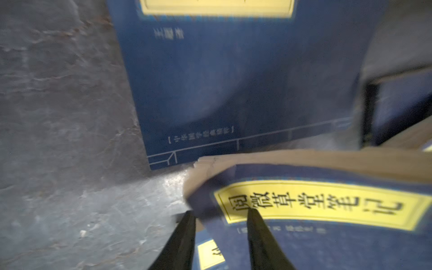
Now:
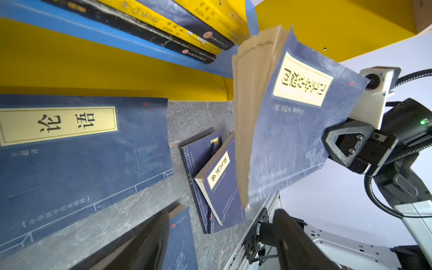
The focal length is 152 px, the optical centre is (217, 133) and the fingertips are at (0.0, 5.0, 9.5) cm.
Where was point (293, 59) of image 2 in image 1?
out of view
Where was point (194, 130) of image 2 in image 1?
[409, 51]
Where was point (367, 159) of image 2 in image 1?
out of view
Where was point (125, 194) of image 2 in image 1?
[274, 138]
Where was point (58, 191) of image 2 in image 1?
[203, 108]
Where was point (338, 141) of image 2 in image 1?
out of view
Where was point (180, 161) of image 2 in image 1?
[360, 107]
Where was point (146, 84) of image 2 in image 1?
out of view
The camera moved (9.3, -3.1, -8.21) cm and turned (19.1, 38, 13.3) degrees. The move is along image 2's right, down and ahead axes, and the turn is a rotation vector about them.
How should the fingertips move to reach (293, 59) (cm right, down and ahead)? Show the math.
Match in image 1: out of view, so can't triangulate
Estimated depth ≈ 10.8 cm
Right of the camera ≈ 5.4 cm
Down from the camera ≈ -4.9 cm
From the fingertips = (right, down, depth) − fingertips = (5.4, -4.9, 10.8) − (0.0, 5.0, 9.5) = (5.4, -9.9, 1.3) cm
Would the fingertips close on that exact spot? no
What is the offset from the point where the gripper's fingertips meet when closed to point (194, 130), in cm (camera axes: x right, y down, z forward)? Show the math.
Match in image 1: (409, 51)
Lens distortion: small
With the camera's turn undone = (409, 51) rotated by (-19.1, -38, -13.3) degrees = (239, 110)
Parallax in x = 239 − 194 = 45 px
Pixels from centre = 239 − 217 = 22 px
Depth = (focal length × move right − pixels from centre × move ahead) ÷ parallax = (152 × 9.3 − 22 × (-8.21)) ÷ 45 = (1413.6 − (-180.62)) ÷ 45 = 1594.22 ÷ 45 = 35.4 cm
Right of the camera = (x − centre x) × depth ÷ focal length = (194 − 217) × 35.4 ÷ 152 = -5.4 cm
Down from the camera = (y − centre y) × depth ÷ focal length = (130 − 133) × 35.4 ÷ 152 = -0.7 cm
From the fingertips = (right, down, depth) − fingertips = (-5.4, -0.7, 35.4) − (0.0, 5.0, 9.5) = (-5.4, -5.7, 25.9) cm
Would the fingertips close on that exact spot? no
